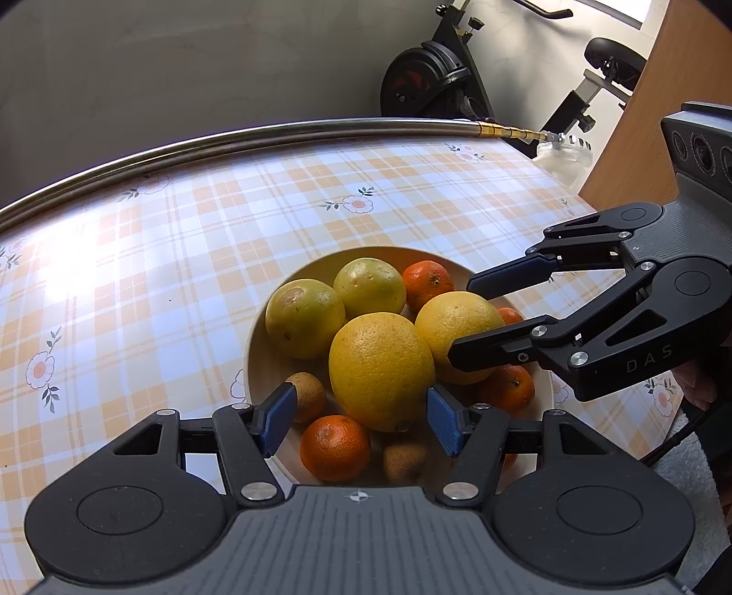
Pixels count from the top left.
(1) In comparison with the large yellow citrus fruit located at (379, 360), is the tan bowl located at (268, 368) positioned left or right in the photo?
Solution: Left
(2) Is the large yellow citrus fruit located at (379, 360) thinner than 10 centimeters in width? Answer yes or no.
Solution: Yes
